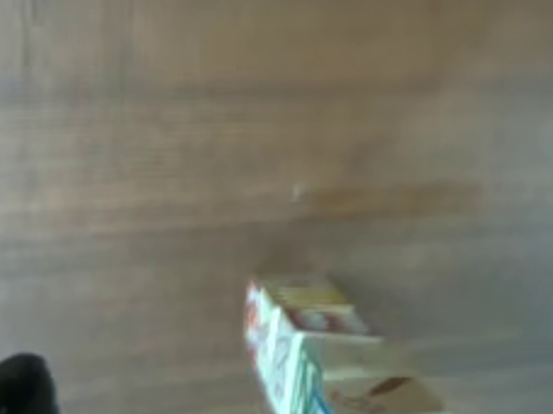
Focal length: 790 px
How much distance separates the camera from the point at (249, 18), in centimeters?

34 cm from the camera.

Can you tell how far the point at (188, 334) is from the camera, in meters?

0.35 m from the camera.

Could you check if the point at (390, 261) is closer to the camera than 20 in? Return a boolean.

true

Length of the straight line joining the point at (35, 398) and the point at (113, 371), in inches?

That's roughly 10 in.

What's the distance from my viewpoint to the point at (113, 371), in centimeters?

The point at (113, 371) sits about 34 cm away.

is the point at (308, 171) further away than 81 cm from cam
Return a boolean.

false

